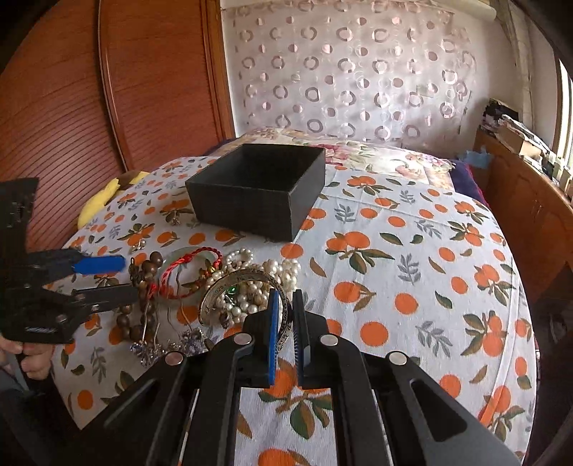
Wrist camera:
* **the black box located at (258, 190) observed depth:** 190 mm
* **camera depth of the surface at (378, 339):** 138 mm
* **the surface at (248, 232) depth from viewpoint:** 233 mm
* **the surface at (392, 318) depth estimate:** 149 mm
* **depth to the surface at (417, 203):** 259 mm
